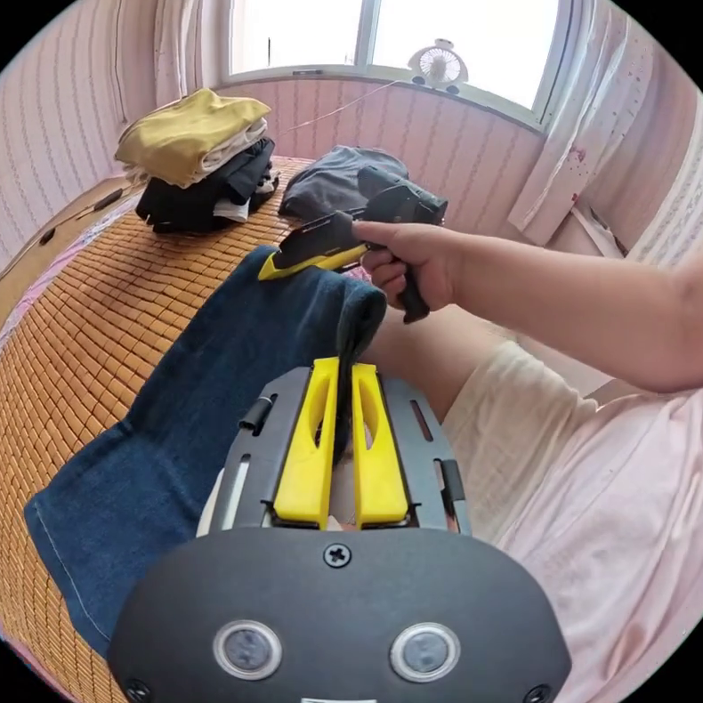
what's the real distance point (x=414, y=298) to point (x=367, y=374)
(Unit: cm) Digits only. 13.3
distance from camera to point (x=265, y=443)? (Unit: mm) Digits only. 74
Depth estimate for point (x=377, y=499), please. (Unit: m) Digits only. 0.062
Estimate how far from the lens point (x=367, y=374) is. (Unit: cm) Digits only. 11.3
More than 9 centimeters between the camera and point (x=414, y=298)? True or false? True.
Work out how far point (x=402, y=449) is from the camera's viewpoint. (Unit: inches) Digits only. 3.0
